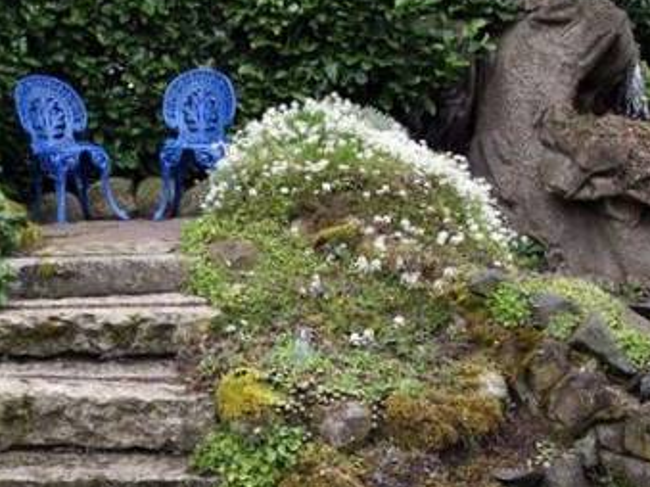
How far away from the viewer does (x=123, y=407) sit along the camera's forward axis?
4.08 metres

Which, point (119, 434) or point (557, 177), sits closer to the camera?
point (119, 434)

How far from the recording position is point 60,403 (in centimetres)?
406

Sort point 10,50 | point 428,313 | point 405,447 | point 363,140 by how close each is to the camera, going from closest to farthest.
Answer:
point 405,447 → point 428,313 → point 363,140 → point 10,50

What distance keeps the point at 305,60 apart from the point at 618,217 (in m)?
2.35

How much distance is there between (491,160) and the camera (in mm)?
7258

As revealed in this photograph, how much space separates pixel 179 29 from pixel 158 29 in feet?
0.50

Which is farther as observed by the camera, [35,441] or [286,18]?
[286,18]

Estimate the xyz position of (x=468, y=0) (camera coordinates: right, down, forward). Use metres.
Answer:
(0.97, -1.64, 7.33)

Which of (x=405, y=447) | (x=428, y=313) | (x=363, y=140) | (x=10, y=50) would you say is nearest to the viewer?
(x=405, y=447)

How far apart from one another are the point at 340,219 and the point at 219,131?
2.24m

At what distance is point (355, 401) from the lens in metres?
4.05

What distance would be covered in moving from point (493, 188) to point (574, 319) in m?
2.79

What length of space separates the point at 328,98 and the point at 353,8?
0.73m

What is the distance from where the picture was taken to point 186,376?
4381mm

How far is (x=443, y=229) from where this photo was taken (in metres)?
5.36

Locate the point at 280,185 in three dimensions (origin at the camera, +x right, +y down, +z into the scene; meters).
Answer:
(-0.24, -0.31, 5.61)

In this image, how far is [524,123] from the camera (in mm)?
7132

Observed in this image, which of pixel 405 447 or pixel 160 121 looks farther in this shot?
pixel 160 121

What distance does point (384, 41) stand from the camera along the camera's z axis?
7243mm

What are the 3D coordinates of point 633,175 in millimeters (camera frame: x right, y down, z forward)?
(1816, -399, 6436)

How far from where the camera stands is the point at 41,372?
4445 mm

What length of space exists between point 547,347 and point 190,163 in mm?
3632
